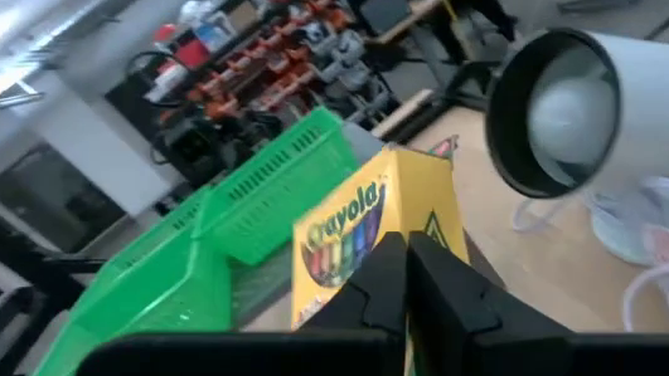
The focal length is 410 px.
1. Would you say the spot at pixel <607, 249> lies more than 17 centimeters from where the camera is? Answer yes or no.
yes
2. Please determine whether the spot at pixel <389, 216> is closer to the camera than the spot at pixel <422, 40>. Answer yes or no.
yes
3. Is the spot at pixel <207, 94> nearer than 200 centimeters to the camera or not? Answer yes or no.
no
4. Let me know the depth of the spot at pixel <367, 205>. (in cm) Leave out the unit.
12.2
